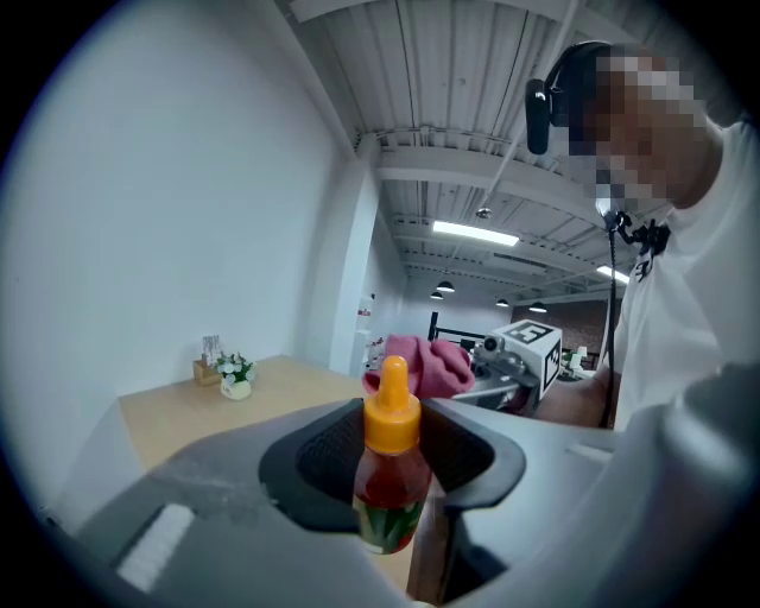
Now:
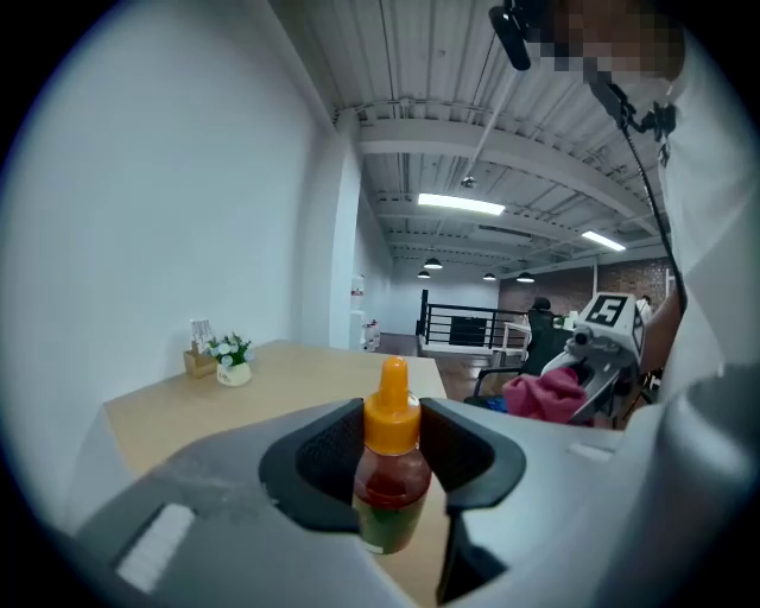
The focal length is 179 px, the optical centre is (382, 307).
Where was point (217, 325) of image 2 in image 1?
[225, 340]
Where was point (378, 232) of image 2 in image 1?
[393, 252]
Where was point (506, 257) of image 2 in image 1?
[520, 284]
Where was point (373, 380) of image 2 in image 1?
hidden
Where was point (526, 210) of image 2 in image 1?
[542, 241]
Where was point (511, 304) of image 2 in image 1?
hidden
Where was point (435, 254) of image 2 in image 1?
[448, 277]
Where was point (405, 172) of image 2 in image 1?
[423, 197]
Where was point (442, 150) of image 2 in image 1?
[459, 180]
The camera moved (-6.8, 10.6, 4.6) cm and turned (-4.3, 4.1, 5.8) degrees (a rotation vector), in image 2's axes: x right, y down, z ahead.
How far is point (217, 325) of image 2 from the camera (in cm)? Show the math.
In image 1: (225, 340)
Lens distortion: too large to triangulate
Depth ≈ 63.7 cm
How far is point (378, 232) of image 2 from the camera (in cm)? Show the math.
In image 1: (393, 252)
Lens distortion: small
Corrected for the turn = (393, 252) rotated by (4.3, -4.1, -5.8) degrees = (374, 237)
Shift in y = 237 − 232 = 5 px, too small to triangulate
Depth ≈ 369.1 cm
